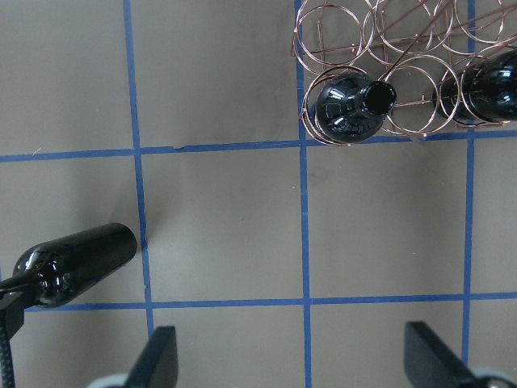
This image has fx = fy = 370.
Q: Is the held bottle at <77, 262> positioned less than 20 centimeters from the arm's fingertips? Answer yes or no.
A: No
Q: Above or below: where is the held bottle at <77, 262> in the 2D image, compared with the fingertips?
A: Above
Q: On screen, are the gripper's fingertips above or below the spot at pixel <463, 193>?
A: Below
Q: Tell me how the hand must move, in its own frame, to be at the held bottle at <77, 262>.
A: Left 21.6 centimeters, down 4.1 centimeters and forward 25.3 centimeters
